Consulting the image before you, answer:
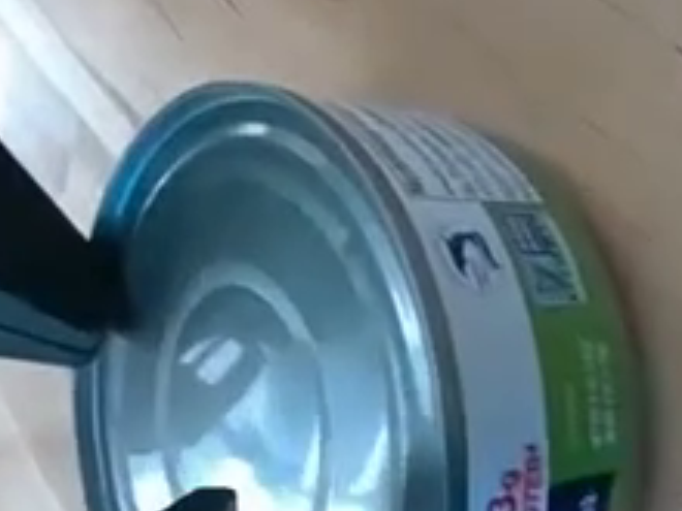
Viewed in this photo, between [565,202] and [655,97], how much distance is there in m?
0.016

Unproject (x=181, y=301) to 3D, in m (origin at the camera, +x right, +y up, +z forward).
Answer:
(-0.021, -0.006, 0.136)

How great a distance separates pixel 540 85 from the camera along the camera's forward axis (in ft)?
0.422

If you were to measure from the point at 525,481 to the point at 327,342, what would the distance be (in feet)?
0.086

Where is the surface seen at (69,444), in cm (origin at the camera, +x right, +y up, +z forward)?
(-6.5, -4.5, 23.9)

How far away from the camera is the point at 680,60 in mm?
113

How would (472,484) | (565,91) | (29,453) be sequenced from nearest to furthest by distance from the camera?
(472,484), (565,91), (29,453)

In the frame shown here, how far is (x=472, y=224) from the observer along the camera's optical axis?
0.109 meters

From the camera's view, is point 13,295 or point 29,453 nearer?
point 13,295

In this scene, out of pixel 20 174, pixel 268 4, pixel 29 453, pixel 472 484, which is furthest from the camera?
pixel 29 453

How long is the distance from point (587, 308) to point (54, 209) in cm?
8.2

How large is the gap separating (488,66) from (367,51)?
0.083ft

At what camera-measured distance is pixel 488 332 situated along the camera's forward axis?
0.334 feet

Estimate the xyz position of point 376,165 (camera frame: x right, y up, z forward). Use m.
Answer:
(0.004, 0.009, 0.108)

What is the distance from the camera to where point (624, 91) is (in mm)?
119

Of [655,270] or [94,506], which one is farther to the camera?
[94,506]

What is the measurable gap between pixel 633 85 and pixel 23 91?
0.176m

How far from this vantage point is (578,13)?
124 millimetres

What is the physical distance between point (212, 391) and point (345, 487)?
29 mm

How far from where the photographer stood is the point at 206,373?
131 millimetres

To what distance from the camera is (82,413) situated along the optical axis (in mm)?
157

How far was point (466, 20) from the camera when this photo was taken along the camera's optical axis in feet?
0.455

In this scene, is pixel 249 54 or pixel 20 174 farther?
pixel 249 54
